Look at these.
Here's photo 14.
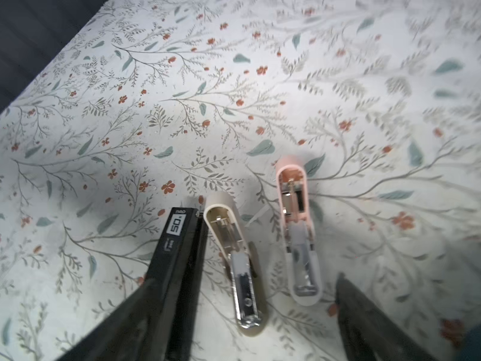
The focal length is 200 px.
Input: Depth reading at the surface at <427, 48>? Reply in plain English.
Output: Maybe 233 mm.
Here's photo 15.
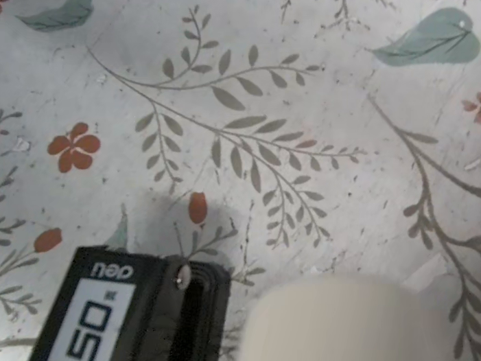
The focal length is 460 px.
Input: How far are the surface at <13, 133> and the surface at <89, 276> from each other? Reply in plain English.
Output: About 83 mm apart.
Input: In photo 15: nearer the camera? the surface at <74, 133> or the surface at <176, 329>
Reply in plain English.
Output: the surface at <176, 329>
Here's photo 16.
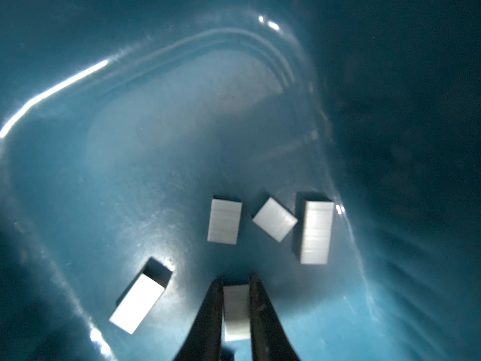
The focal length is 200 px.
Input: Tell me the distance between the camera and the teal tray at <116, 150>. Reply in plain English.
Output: I'd say 80 mm.
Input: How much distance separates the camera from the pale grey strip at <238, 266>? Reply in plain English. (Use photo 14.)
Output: Looks like 173 mm.
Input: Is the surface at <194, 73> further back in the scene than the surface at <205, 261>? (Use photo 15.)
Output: Yep.
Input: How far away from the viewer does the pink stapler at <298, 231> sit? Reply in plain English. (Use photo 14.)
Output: Approximately 168 mm.
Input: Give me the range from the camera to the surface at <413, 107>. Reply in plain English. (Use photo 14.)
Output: 209 mm, roughly.
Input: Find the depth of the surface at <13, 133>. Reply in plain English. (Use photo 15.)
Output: I'd say 181 mm.
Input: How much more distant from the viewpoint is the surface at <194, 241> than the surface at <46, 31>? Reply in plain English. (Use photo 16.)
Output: The surface at <194, 241> sits 34 mm further back.
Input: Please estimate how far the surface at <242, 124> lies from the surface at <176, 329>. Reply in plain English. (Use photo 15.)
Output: That's roughly 63 mm.
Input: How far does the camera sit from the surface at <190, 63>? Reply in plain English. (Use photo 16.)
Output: 75 mm, roughly.
